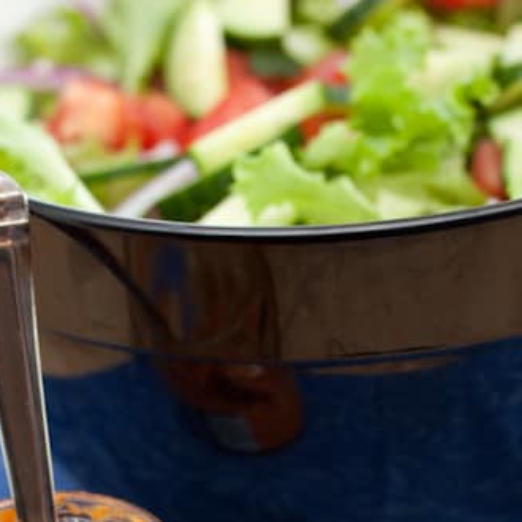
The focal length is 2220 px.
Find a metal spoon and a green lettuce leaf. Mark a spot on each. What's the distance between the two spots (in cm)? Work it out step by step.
Metal spoon: at (15, 378), depth ≈ 53.1 cm
Green lettuce leaf: at (399, 106), depth ≈ 64.3 cm
Gap across the image ≈ 13.2 cm
Depth gap = 64.3 − 53.1 = 11.2 cm
Total distance = √(gap across the image² + depth gap²) = √(13.2² + 11.2²) = 17.3 cm
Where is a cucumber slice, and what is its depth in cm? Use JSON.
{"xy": [257, 127], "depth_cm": 67.0}
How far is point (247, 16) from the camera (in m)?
0.742
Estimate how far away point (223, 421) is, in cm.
60.7
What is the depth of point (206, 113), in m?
0.727
